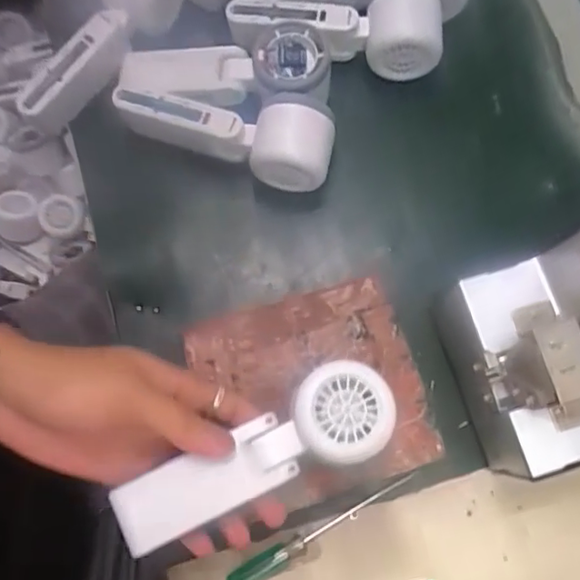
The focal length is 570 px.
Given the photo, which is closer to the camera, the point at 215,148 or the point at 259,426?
the point at 259,426

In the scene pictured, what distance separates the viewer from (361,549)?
0.379 meters

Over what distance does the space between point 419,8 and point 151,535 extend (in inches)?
15.88

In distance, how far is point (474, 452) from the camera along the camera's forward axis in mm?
390

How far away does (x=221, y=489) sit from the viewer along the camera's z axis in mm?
313

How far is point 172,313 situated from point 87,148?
14.3 centimetres

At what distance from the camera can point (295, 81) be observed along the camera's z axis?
39.9cm

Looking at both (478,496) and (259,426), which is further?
(478,496)

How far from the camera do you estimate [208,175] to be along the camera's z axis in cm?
43.7

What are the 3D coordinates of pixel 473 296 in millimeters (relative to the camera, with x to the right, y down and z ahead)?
(110, 4, 340)

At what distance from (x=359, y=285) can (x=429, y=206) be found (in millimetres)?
207

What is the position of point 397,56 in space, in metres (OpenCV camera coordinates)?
(0.079, -0.171, 0.416)

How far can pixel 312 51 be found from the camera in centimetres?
40.8

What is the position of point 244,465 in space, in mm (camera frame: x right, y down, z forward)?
(-26, 98, 315)

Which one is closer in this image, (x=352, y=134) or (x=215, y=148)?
(x=215, y=148)

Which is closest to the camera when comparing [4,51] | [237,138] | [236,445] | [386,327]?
[236,445]

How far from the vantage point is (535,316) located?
333 millimetres

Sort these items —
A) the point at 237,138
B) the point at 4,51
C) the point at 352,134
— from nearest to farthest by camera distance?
the point at 237,138 → the point at 352,134 → the point at 4,51

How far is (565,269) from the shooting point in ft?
1.116

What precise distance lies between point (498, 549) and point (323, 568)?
0.119 metres

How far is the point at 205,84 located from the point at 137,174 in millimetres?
87

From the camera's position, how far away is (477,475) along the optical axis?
38.8 centimetres

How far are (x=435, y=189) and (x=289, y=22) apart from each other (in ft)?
0.696
